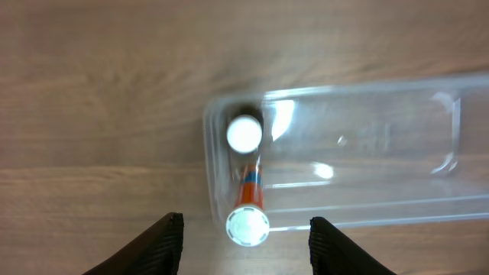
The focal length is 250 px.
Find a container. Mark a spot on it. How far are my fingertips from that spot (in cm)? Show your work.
Where the fingertips would meet: pixel (243, 226), depth ≈ 9.5 cm
Container: pixel (372, 163), depth ≈ 33.1 cm
Forward = object depth - fingertip depth = 33.1 - 9.5 = 23.6 cm
Right of the fingertips ≈ 17.0 cm
Down from the fingertips ≈ 0.0 cm
Total distance = √(forward² + right² + down²) = √(23.6² + 17.0² + 0.0²) = 29.1 cm
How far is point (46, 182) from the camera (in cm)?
33.9
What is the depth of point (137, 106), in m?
0.326
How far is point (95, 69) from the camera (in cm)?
32.0
